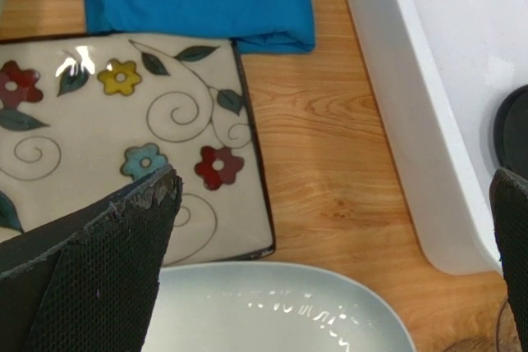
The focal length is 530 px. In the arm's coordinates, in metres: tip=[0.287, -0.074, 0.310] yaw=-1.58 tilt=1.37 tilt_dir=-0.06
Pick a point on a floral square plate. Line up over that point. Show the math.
Floral square plate: at (112, 139)
Going straight down, the gripper lands at: (238, 315)
Error right in the image ≈ -0.115 m
Error up in the image ≈ 0.131 m
Image right, in the arm's axes = (cos(yaw), sin(yaw)) = (cos(-1.58), sin(-1.58)) = (-0.009, -1.000)
Image up, in the arm's axes = (-sin(yaw), cos(yaw)) = (1.000, -0.009)
Move = error right · image right + error up · image up = -0.115 · (-0.009, -1.000) + 0.131 · (1.000, -0.009) = (0.132, 0.114) m
Target = tip + move = (0.287, -0.074) + (0.132, 0.114) = (0.419, 0.040) m
Length of the move = √(0.132² + 0.114²) = 0.174 m
Already lined up (within 0.02 m)? 0.174 ≥ 0.02, so no
